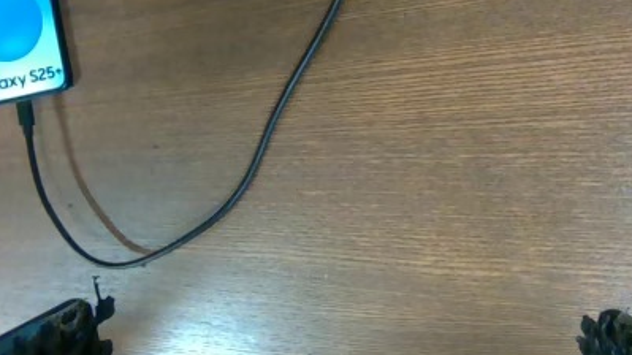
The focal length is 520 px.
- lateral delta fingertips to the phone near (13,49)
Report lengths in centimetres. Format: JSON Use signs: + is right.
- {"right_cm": -24.9}
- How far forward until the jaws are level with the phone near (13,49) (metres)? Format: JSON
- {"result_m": 0.297}
